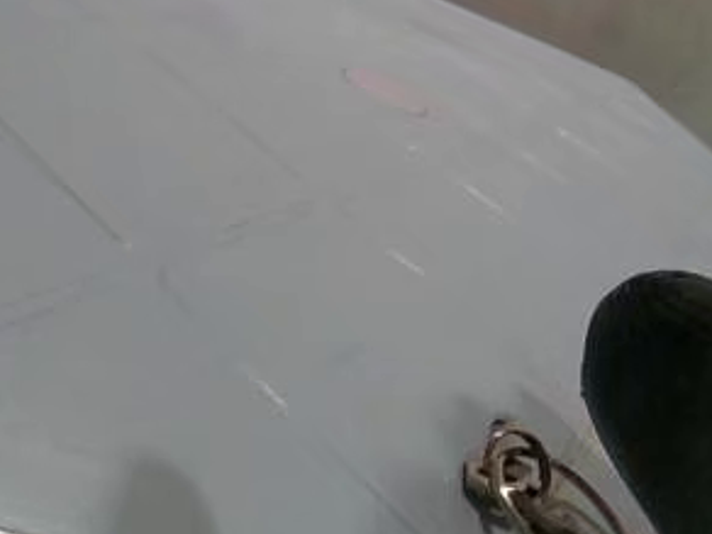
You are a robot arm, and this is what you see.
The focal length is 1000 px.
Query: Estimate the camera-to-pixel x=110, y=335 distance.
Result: 8 in.
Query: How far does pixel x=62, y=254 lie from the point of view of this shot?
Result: 9 in.
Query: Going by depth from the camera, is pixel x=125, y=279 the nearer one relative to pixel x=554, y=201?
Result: Yes.
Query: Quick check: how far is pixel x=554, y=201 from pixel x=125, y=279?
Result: 11 in.
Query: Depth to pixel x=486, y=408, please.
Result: 11 in.
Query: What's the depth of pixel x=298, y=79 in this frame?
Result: 18 in.
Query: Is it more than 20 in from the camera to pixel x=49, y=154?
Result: No.
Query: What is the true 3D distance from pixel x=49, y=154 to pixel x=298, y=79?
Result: 8 in.
